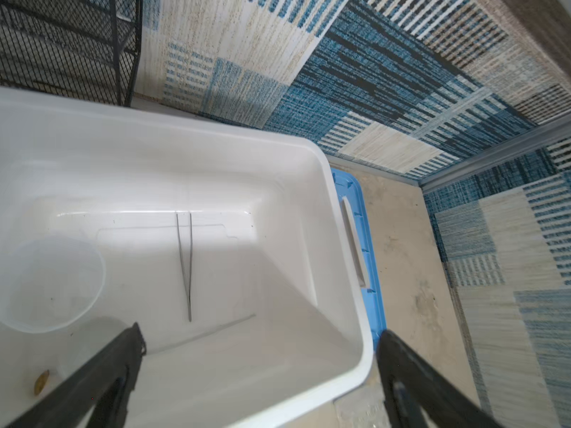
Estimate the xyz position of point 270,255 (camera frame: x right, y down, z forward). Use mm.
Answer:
(-26, 59, 367)

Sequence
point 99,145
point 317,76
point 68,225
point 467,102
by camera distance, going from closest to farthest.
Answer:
point 99,145 → point 68,225 → point 317,76 → point 467,102

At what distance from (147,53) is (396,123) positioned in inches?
19.14

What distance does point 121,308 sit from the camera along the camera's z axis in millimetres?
271

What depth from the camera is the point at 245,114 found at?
457 millimetres

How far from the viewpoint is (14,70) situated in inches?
11.15

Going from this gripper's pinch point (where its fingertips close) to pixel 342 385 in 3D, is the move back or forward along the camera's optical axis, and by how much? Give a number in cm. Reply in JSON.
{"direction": "forward", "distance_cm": 12.2}

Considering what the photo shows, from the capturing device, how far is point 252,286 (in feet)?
1.220

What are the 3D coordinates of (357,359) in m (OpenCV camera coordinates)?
(0.065, 0.126, 0.235)

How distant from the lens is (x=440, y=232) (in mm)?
762

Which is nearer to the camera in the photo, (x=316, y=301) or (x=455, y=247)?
(x=316, y=301)

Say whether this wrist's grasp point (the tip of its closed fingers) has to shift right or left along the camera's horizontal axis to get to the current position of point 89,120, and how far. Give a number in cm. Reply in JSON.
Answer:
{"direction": "left", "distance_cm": 14.2}

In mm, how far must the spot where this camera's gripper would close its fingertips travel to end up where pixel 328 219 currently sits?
198

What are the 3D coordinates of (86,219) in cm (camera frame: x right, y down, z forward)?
(-25.0, 0.7, 27.5)

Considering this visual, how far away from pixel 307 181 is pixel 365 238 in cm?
29.4

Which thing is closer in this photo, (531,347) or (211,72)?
(211,72)

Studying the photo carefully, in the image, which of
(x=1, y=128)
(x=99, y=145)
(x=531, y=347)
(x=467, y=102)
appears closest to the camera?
(x=1, y=128)

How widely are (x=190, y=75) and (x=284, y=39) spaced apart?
0.155 meters

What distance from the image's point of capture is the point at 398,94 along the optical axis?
0.465 m

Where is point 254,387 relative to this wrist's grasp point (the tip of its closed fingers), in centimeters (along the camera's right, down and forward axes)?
(-1.6, 9.1, 11.3)

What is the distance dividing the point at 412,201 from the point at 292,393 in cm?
63.5

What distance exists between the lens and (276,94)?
1.399 feet

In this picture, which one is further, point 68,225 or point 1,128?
point 68,225

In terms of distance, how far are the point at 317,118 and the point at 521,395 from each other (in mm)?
708

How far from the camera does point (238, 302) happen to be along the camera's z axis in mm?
353

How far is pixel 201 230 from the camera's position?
0.353 meters

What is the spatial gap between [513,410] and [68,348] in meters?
0.851
